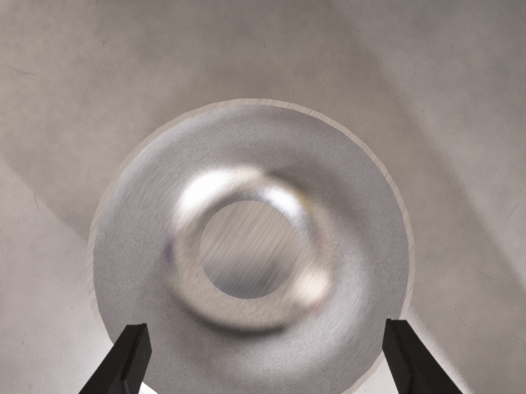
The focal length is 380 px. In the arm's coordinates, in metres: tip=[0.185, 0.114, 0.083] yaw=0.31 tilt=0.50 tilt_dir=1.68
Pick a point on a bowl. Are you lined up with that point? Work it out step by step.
Bowl: pixel (252, 252)
Going straight down, the gripper lands at: (247, 281)
Gap right in the image ≈ 0.004 m
Gap up in the image ≈ 0.018 m
Image right, in the arm's axes = (cos(yaw), sin(yaw)) = (cos(0.31), sin(0.31)) = (0.952, 0.305)
Image up, in the arm's axes = (-sin(yaw), cos(yaw)) = (-0.305, 0.952)
Move = gap right × image right + gap up × image up = 0.004 × (0.952, 0.305) + 0.018 × (-0.305, 0.952) = (-0.002, 0.018) m
New position = tip + move = (0.185, 0.114) + (-0.002, 0.018) = (0.183, 0.132) m
Length of the move = √((-0.002)² + 0.018²) = 0.018 m
Lined up (within 0.02 m)? 0.018 < 0.02, so yes
